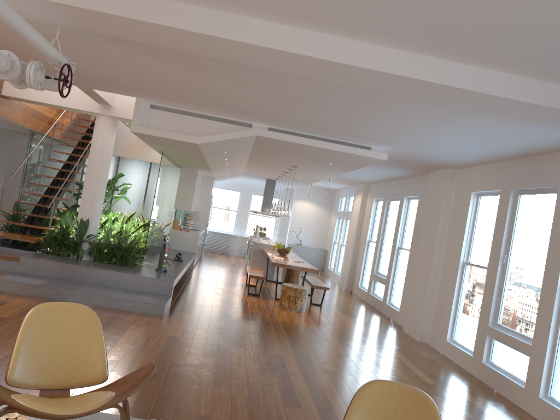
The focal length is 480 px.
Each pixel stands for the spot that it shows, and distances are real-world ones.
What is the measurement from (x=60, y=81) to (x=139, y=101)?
101 inches

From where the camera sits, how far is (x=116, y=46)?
13.6 ft

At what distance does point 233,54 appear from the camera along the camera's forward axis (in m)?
3.56

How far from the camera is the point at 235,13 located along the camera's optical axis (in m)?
3.25

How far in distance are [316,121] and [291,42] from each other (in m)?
2.48

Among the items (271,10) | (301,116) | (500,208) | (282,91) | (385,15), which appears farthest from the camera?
(500,208)

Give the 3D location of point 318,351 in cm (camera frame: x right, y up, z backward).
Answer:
(46, -170, -581)

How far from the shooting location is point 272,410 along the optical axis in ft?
12.5

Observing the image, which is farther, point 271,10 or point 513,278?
point 513,278

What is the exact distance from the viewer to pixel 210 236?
16092 millimetres

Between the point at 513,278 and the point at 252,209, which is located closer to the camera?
the point at 513,278

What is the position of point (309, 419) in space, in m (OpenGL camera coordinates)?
(0.23, -1.63, -3.77)

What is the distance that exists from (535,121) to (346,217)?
10.0 metres

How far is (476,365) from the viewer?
598 centimetres

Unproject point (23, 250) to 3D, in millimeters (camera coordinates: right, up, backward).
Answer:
(-3780, -600, -7141)

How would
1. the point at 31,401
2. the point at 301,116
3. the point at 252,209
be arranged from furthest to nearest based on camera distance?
the point at 252,209, the point at 301,116, the point at 31,401

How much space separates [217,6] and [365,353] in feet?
15.0

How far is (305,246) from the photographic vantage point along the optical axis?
15.5 m

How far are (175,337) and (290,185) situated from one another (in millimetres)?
9635

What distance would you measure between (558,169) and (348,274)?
7471mm

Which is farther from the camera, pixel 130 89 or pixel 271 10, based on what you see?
pixel 130 89

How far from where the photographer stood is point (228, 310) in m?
7.23

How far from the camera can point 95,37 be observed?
401 cm
